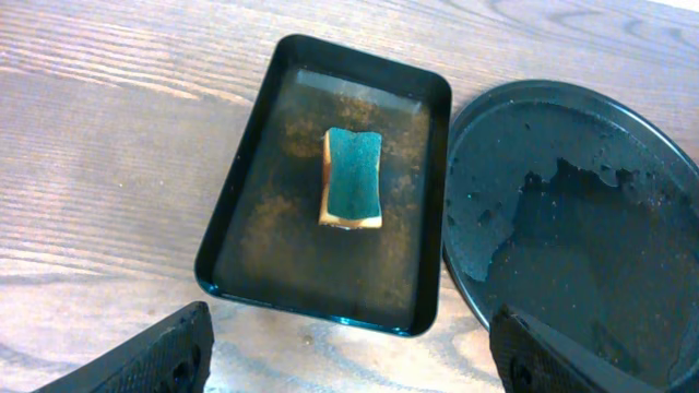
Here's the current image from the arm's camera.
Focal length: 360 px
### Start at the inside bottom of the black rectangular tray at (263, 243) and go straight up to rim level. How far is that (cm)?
about 3 cm

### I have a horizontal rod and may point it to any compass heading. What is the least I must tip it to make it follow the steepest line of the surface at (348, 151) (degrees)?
about 2°

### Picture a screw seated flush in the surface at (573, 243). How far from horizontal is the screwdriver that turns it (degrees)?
about 90°

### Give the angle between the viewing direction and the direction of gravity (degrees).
about 26°

